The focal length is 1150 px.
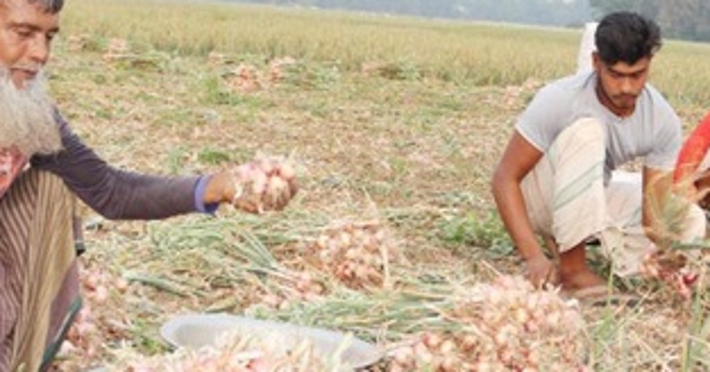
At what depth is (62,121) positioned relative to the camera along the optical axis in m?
2.71

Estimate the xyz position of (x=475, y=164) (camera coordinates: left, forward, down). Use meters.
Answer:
(-0.69, 6.62, -0.12)

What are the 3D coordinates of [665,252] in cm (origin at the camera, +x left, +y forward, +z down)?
(-98, 355, 21)

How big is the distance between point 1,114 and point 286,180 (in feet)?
1.95

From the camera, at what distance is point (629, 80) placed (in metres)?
3.46

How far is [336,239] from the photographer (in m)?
3.35

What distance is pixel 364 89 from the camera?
10.6 metres

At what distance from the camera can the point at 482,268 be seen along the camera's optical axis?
3942 mm

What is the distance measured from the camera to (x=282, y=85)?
408 inches

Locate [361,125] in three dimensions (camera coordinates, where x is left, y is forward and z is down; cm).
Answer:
(-5, 790, -41)

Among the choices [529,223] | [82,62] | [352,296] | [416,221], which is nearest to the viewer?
[352,296]

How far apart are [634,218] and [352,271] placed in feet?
3.76

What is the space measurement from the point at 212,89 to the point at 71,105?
121cm

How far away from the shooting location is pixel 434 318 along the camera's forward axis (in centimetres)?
288

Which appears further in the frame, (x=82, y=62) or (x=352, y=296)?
(x=82, y=62)

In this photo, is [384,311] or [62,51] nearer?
[384,311]

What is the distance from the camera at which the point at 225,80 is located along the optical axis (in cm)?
996

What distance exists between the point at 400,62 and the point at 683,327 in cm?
984

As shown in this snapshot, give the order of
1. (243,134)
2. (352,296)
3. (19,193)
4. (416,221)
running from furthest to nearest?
(243,134) → (416,221) → (352,296) → (19,193)

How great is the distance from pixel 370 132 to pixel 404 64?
17.0 feet

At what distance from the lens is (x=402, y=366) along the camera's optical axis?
8.42ft

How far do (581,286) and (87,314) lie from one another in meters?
1.56

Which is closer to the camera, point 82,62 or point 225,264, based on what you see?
point 225,264
